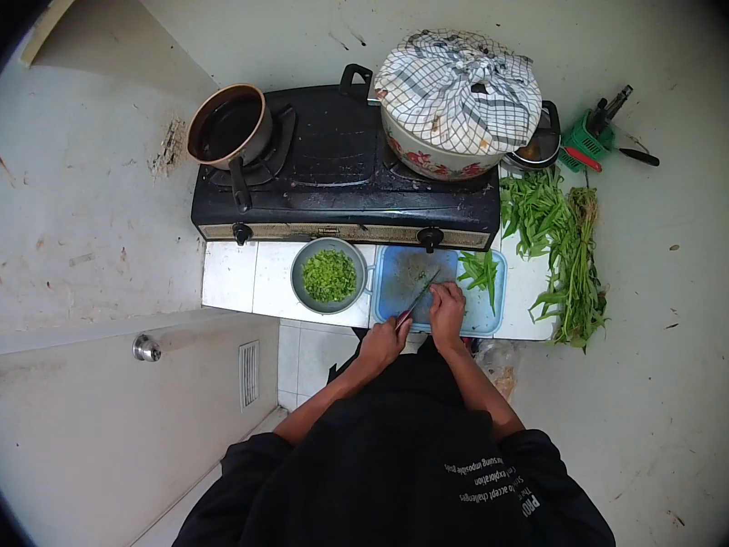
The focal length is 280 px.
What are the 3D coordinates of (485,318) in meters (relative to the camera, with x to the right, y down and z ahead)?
(0.284, 0.105, 0.612)

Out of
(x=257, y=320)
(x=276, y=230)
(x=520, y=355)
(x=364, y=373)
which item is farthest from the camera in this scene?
(x=257, y=320)

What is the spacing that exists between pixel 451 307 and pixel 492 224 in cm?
19.1

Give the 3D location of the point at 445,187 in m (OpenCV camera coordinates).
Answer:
(0.159, -0.172, 0.522)

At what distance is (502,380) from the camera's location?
3.258ft

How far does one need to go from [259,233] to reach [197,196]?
0.636ft

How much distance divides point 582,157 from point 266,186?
2.563ft

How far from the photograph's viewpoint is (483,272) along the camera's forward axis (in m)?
0.613

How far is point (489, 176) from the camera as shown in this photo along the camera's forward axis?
0.519m

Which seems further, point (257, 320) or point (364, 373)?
point (257, 320)

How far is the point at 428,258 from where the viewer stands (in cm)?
62.2

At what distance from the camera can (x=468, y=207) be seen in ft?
1.700

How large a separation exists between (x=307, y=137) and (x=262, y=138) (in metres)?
0.099

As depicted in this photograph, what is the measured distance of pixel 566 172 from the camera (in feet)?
2.043

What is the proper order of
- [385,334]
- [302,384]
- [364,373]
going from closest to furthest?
[364,373]
[385,334]
[302,384]

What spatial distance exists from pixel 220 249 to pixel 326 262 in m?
0.327

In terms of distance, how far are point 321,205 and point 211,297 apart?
41.8 centimetres

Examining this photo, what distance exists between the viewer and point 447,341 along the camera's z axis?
0.514 meters

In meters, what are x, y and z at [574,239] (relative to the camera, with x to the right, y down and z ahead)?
(0.531, -0.091, 0.561)

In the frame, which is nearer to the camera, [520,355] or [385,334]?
[385,334]

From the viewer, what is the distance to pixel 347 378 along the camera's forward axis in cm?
47.7

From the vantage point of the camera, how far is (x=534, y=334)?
0.609m
